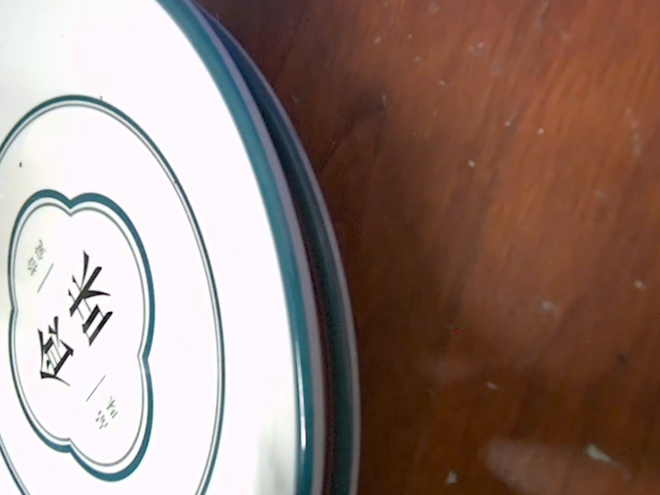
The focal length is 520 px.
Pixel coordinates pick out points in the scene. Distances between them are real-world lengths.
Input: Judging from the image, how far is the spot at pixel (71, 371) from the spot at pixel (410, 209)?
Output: ~11.3 cm.
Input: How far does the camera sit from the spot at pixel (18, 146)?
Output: ~15.1 cm.
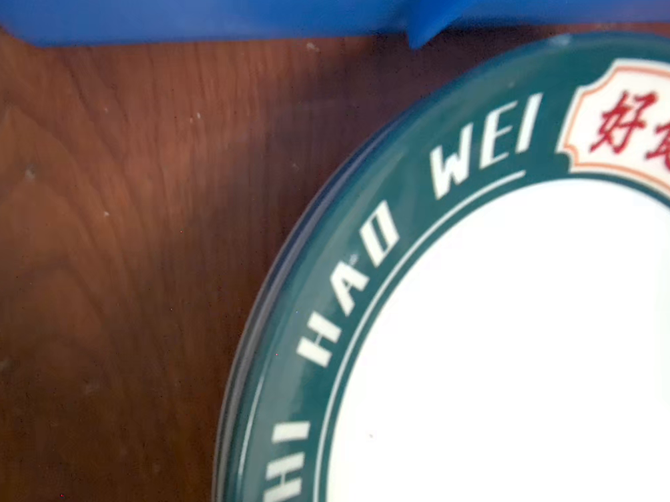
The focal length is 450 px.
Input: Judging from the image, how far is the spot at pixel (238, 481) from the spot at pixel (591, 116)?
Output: ~11.3 cm.
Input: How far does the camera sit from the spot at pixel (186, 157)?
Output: ~11.1 cm.
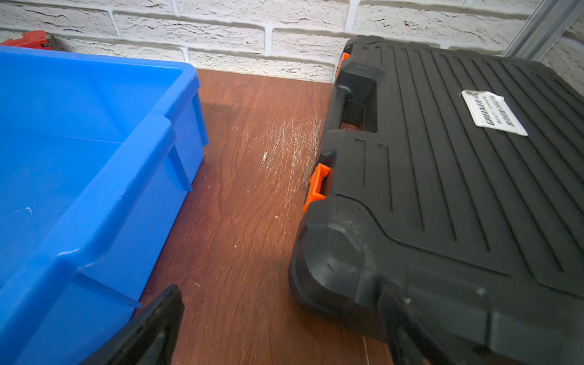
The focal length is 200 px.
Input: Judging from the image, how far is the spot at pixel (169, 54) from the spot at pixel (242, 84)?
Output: ~18.7 cm.
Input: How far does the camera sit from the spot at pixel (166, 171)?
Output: ~15.8 cm.
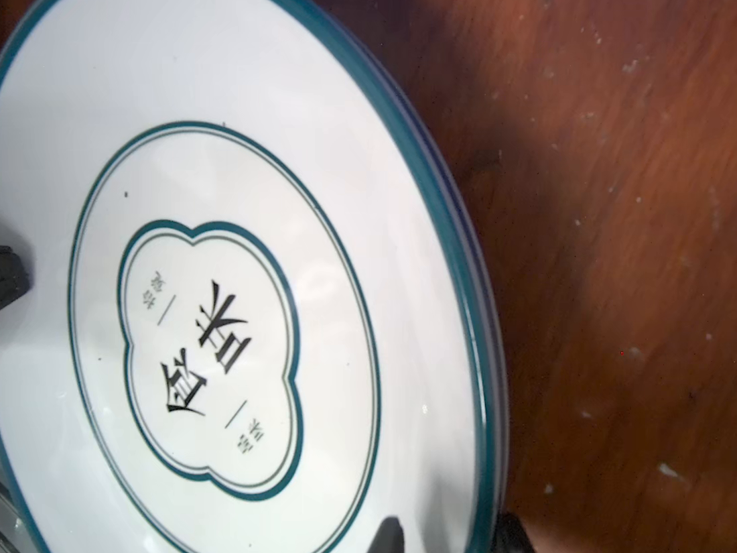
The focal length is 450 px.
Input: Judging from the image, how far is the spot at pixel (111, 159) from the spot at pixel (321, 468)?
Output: ~10.9 cm.
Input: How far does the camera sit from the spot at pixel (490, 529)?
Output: ~8.7 cm.
